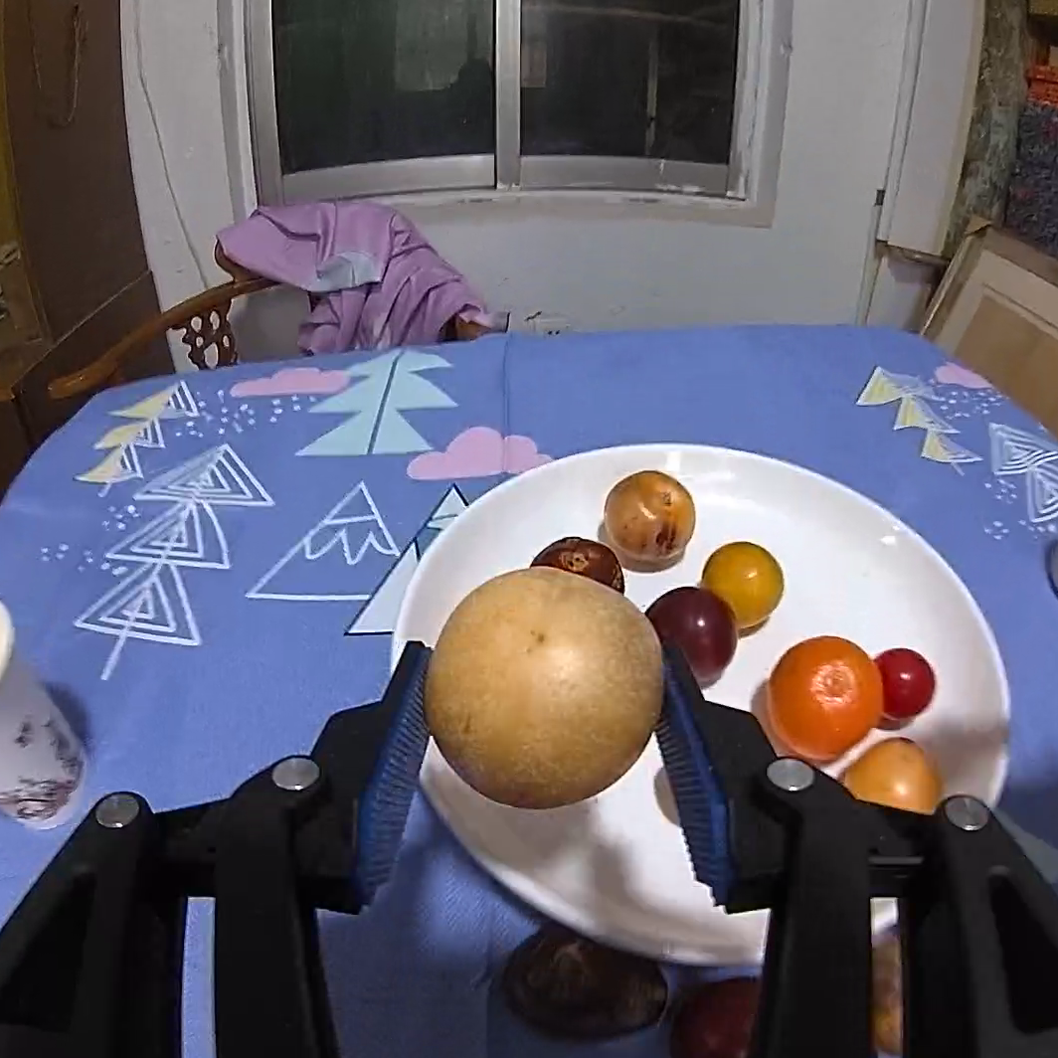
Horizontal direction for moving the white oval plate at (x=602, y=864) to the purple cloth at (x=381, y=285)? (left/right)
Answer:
left
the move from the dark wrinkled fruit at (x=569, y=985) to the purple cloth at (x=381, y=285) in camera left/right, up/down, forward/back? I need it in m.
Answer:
0.257 left / 0.484 up / 0.755 forward
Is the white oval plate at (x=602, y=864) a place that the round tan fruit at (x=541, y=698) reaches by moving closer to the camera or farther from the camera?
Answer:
farther
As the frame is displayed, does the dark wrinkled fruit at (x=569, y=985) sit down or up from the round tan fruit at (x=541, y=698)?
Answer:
down
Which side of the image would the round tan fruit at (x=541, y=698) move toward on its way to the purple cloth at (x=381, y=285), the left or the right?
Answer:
left
